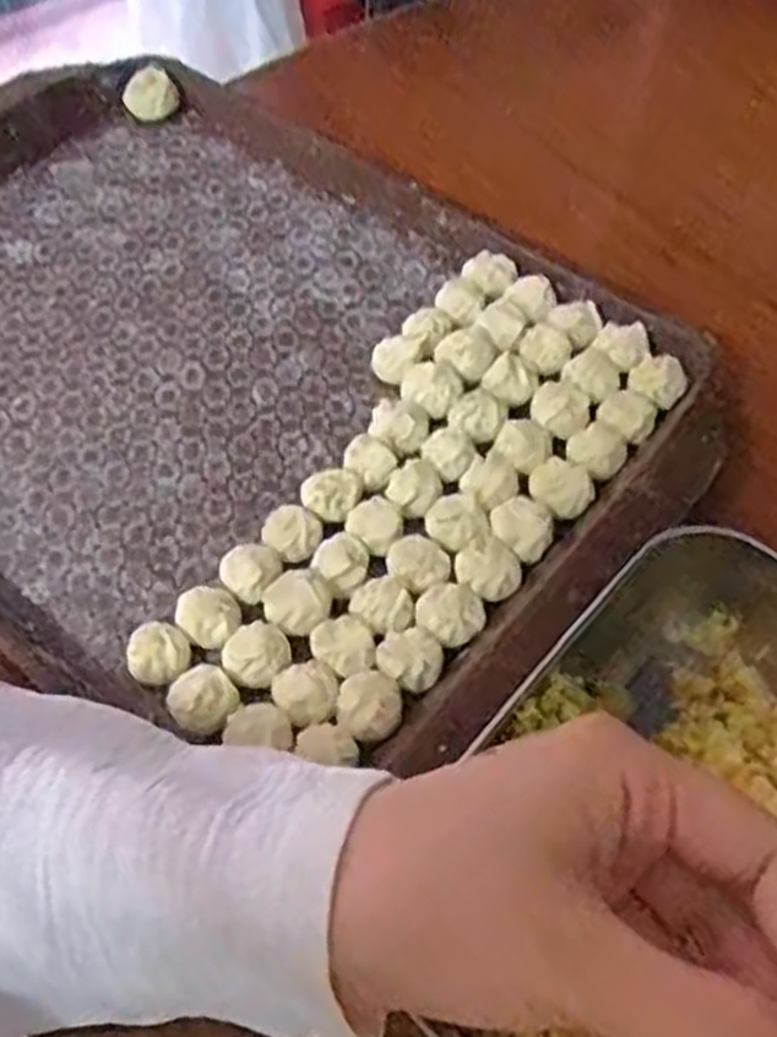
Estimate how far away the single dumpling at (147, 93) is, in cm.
54.2
